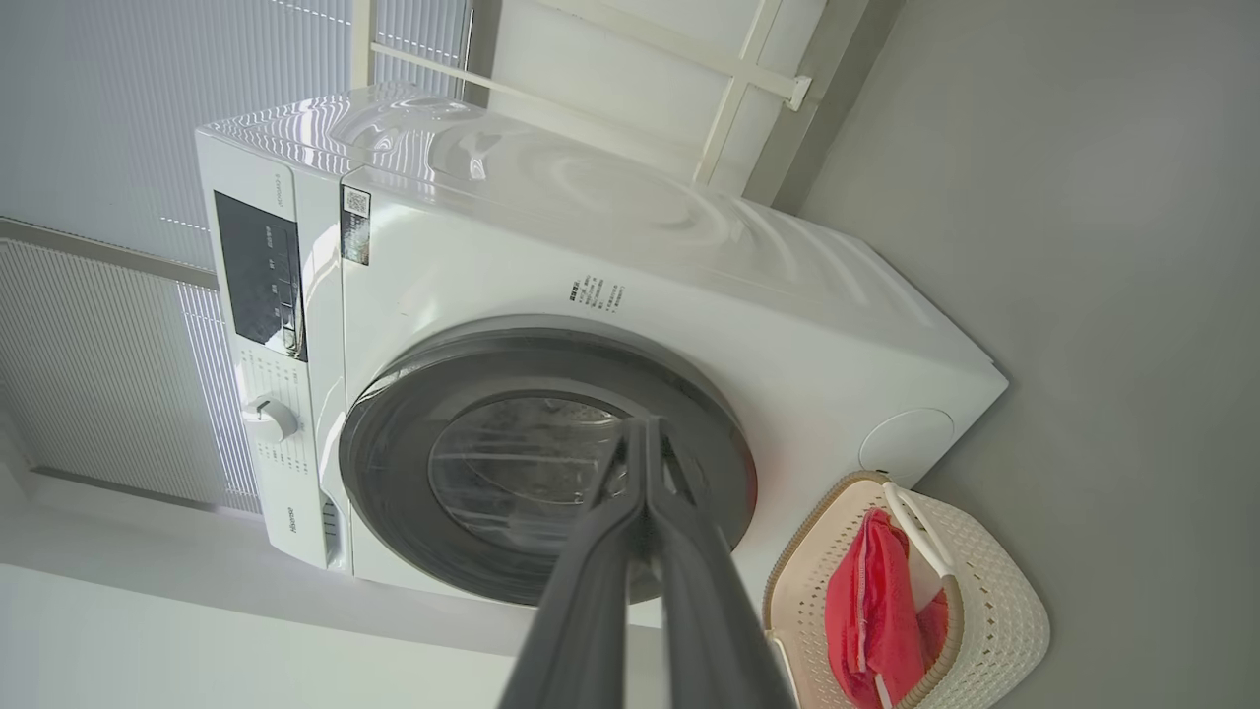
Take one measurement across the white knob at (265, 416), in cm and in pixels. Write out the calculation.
True size ≈ 5.2 cm
Opposite edges: (251, 401), (285, 436)
Size in the image = √((285 - 251)² + (436 - 401)²) = 49 px
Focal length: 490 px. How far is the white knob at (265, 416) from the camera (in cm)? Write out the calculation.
Depth = focal length × true size / size in the image = 490 × 5.2 / 49 = 52.0 cm
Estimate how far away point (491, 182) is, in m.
0.504
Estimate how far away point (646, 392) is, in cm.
46.6
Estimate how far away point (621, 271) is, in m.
0.439
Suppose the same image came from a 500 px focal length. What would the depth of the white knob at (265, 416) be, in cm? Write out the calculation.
Depth = focal length × true size / size in the image = 500 × 5.2 / 49 = 53.1 cm
